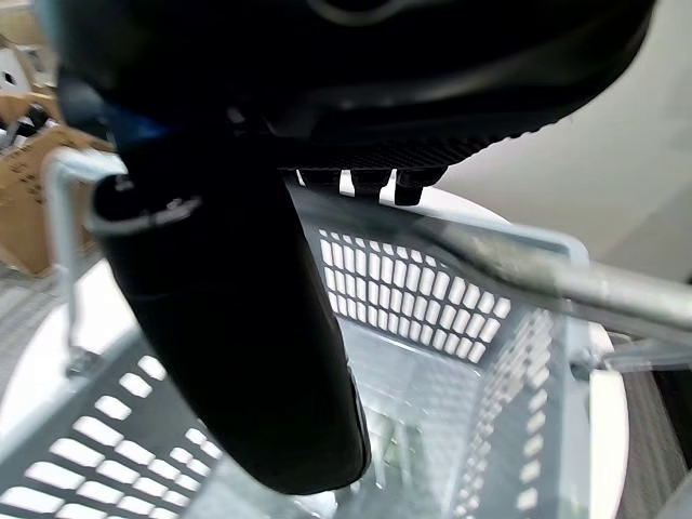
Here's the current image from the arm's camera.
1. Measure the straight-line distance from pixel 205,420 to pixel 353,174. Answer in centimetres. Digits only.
8.8
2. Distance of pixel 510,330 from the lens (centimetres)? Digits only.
31.7
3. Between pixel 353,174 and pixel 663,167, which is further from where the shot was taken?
pixel 663,167
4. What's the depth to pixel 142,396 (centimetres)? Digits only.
22.6
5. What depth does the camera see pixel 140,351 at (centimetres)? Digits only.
21.8
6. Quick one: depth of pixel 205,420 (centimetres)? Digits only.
7.5
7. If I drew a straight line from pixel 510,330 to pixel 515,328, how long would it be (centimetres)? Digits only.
0.7
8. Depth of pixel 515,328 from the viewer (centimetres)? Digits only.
31.1
